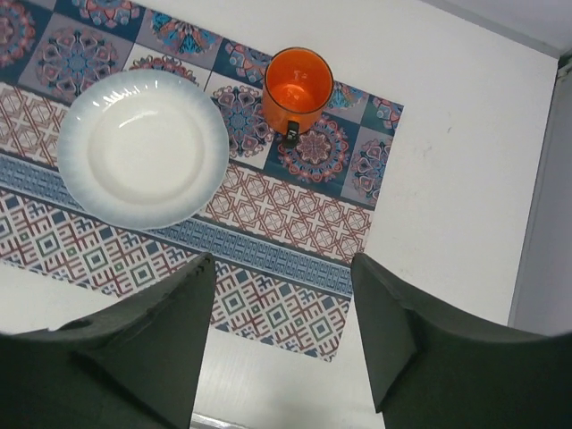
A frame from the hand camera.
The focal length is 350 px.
What's the minimum gripper opening that fits around the plate? Roughly is fine.

~0.21 m

What's the minimum gripper opening that fits around the orange cup? Roughly is fine.

~0.10 m

Estimate the real-world distance between the plate at (x=144, y=140) and the orange cup at (x=298, y=79). Roughly is fine.

~0.23 m

Distance of the plate from the lens? Roughly is fine.

~0.47 m

